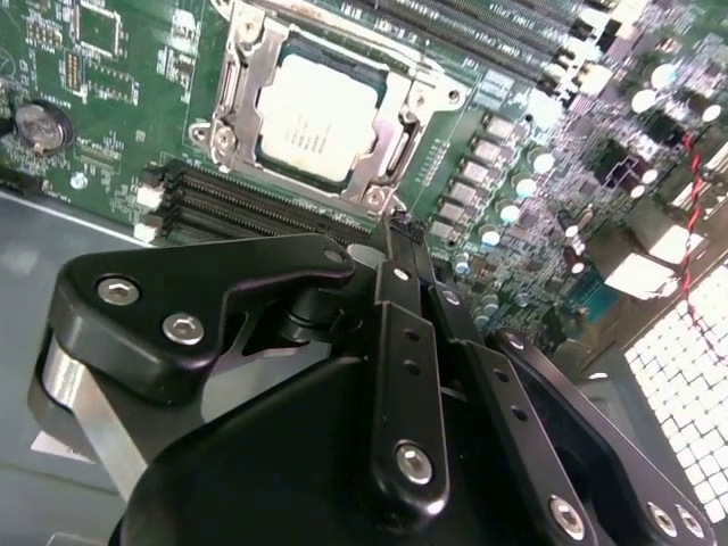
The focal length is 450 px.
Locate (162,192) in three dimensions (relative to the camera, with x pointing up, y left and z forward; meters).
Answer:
(0.035, 0.089, 0.199)

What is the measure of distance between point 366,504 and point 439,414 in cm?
2.0

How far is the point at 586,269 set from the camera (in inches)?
8.74

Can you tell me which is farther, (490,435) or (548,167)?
(548,167)

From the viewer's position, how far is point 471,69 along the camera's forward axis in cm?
17.1

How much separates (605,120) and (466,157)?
0.184ft

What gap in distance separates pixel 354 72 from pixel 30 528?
0.599 feet

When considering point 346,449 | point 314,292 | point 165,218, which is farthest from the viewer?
point 165,218

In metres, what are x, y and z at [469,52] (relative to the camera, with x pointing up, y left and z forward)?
(0.082, -0.040, 0.167)

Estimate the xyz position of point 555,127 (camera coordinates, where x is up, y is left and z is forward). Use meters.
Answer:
(0.058, -0.079, 0.183)

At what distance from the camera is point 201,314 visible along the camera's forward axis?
0.250ft

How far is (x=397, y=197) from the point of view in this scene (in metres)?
0.21

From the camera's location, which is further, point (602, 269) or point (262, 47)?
point (602, 269)

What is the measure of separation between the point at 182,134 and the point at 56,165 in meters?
0.07

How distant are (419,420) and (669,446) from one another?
5.89 inches

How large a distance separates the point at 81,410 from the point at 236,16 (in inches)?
5.82

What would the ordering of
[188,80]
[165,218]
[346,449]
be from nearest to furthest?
[346,449] < [188,80] < [165,218]

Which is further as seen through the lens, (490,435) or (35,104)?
(35,104)

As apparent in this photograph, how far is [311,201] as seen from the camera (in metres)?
0.21

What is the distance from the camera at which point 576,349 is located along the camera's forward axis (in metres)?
0.22

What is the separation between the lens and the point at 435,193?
204 mm

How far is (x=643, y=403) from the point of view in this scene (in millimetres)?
185

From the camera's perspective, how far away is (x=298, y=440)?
0.221 ft
